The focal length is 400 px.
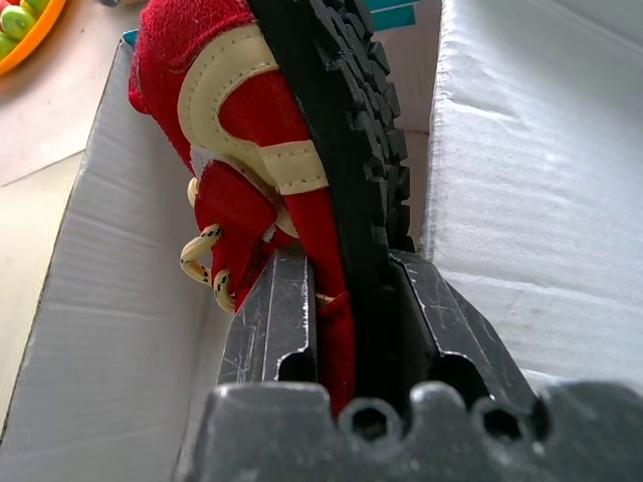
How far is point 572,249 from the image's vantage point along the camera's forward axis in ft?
0.362

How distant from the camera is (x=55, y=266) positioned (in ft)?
0.572

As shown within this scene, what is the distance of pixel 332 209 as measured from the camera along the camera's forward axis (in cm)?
8.0

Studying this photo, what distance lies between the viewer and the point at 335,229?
0.080 meters

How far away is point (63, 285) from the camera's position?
0.583ft

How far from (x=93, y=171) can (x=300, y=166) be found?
0.509 ft

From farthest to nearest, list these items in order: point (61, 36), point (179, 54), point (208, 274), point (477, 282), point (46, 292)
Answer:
point (61, 36) → point (46, 292) → point (208, 274) → point (477, 282) → point (179, 54)

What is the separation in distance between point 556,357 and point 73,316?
191 mm

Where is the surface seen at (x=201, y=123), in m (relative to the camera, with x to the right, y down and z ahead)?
(-0.025, -0.025, 0.084)

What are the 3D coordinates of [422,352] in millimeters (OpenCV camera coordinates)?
(17, 19, 65)

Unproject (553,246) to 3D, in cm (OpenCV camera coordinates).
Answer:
(6.5, 0.2, 10.9)

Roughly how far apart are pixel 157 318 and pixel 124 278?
1.25 inches

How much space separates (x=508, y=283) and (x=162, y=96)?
0.309ft

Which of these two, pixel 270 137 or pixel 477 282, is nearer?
pixel 270 137

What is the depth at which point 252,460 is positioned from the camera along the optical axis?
0.145 feet

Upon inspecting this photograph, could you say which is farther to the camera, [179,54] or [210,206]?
[210,206]

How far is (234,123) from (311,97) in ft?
0.058

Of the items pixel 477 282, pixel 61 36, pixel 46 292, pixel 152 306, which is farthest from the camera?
pixel 61 36

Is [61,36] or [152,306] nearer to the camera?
[152,306]

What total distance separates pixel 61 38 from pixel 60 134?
5.12 inches

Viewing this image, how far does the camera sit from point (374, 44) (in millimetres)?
106

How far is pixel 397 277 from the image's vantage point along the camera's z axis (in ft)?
0.264

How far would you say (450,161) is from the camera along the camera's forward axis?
0.109 meters
